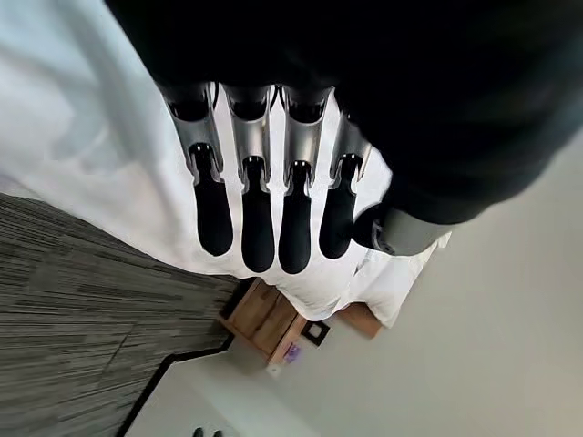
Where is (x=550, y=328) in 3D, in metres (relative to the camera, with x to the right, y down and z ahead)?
(1.133, 0.413, 1.260)

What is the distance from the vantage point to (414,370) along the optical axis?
53.86 inches

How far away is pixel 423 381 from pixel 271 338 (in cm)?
75.4

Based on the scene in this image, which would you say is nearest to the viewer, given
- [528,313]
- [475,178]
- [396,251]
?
[475,178]

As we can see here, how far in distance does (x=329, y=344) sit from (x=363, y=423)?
1.240ft

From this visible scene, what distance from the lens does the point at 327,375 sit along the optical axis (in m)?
1.444

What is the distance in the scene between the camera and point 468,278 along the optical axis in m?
1.401

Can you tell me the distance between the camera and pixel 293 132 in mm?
115

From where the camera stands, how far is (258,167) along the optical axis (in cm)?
13.0

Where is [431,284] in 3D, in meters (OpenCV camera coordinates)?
(0.683, 0.248, 1.443)

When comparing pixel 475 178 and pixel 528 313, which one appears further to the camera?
pixel 528 313

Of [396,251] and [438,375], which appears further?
[438,375]

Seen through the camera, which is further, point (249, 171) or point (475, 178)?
point (249, 171)

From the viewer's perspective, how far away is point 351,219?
0.129 m

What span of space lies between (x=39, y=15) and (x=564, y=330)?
5.870ft

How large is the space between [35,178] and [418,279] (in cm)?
154.1

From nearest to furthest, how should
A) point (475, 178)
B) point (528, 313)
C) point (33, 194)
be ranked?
1. point (475, 178)
2. point (33, 194)
3. point (528, 313)

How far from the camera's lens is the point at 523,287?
132.8 centimetres

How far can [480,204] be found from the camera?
0.072 metres

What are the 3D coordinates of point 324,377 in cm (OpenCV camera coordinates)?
(14.3, 71.9, 144.5)

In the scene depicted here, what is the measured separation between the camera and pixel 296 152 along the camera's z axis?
12.3cm

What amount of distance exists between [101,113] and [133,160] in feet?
0.098

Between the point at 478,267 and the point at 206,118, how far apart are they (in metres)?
1.608
